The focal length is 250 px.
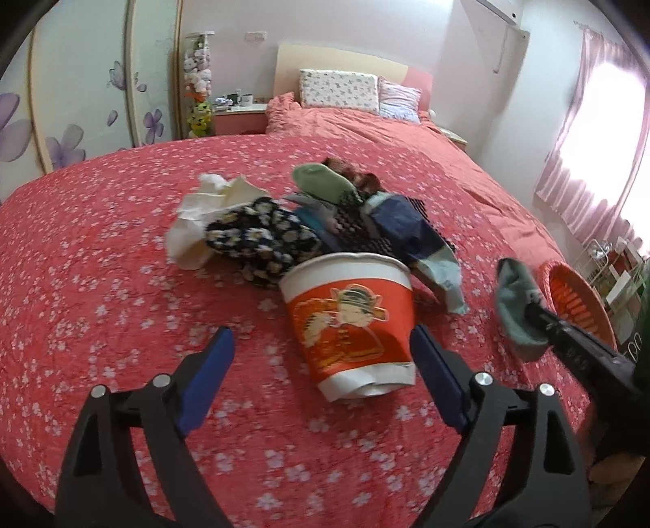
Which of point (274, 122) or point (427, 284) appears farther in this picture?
point (274, 122)

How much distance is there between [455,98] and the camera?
194.1 centimetres

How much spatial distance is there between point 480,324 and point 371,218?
138 mm

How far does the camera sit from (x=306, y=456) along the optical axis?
0.109 meters

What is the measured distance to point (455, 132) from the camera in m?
2.261

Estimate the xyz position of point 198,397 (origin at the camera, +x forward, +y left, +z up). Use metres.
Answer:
(0.068, 0.042, -0.044)

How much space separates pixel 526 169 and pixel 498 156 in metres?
0.442

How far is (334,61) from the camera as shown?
1.544 meters

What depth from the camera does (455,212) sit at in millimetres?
318

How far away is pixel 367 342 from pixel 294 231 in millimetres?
86

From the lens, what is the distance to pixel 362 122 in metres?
1.532

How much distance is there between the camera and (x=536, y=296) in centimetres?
15.6

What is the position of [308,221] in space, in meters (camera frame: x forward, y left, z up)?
(0.219, 0.013, 0.040)

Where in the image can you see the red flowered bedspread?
[101,284]

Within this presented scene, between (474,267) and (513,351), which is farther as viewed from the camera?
(474,267)

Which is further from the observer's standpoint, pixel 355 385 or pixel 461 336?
pixel 461 336

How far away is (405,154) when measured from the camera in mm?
453

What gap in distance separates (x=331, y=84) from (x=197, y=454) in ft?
7.010
